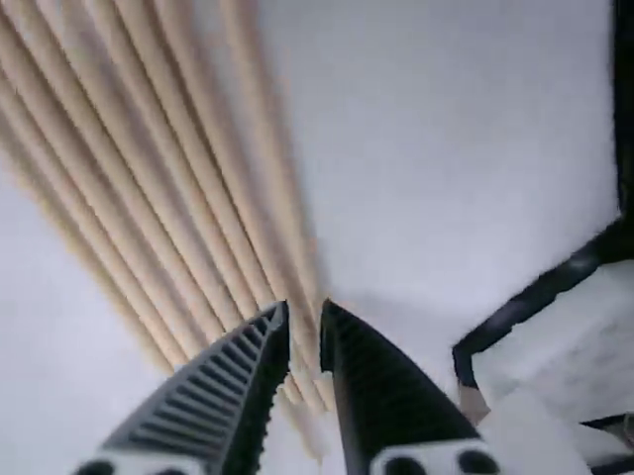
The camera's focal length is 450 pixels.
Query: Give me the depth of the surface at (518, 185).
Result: Approximately 5.3 in
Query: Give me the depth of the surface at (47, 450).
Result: Approximately 7.7 in
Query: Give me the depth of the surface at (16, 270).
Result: Approximately 5.9 in
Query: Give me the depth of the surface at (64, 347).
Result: Approximately 6.6 in
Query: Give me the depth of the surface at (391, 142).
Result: Approximately 5.0 in
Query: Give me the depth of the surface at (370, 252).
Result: Approximately 5.6 in
